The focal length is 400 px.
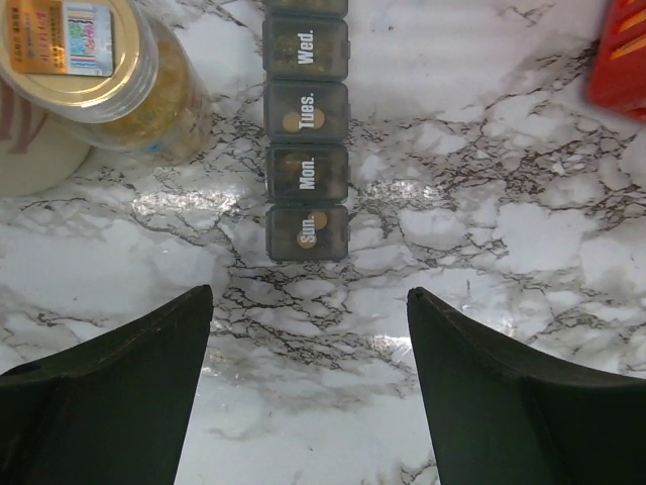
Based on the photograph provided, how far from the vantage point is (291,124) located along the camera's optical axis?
183 millimetres

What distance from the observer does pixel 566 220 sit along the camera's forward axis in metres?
0.233

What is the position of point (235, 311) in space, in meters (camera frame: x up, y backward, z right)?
(-0.034, -0.212, -0.048)

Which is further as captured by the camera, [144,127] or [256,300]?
[256,300]

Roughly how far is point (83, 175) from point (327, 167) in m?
0.121

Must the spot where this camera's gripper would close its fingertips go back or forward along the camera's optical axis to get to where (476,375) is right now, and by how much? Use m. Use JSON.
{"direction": "back", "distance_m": 0.066}

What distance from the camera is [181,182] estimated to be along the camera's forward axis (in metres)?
0.201

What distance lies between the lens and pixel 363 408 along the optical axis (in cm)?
22.8

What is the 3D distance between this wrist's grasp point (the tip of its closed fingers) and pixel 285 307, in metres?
0.069

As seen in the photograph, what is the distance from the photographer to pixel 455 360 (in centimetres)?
9.6

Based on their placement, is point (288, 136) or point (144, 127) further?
point (288, 136)

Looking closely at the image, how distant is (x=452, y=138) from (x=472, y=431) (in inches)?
6.70

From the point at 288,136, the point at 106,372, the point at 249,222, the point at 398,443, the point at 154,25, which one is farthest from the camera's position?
the point at 398,443

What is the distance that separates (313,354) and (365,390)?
1.51 inches

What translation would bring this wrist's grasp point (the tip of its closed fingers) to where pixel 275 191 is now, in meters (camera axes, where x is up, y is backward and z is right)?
(0.045, -0.037, -0.017)

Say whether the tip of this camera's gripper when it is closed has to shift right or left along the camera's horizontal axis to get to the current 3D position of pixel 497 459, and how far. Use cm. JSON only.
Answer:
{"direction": "right", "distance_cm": 3.9}

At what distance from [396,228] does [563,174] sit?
0.349 feet

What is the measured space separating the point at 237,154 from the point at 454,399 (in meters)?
0.156

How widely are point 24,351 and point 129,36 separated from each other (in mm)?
175

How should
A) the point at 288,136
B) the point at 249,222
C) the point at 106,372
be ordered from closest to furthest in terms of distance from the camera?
the point at 106,372, the point at 288,136, the point at 249,222

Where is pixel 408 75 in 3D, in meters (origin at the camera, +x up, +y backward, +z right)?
(0.092, -0.211, 0.044)

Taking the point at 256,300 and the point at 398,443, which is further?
the point at 398,443

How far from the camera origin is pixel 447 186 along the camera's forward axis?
0.221 metres

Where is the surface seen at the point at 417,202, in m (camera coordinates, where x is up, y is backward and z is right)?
(0.025, -0.219, 0.051)

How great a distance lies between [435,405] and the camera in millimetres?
115

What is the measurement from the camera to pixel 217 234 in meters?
0.206

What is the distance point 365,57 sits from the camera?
206 millimetres
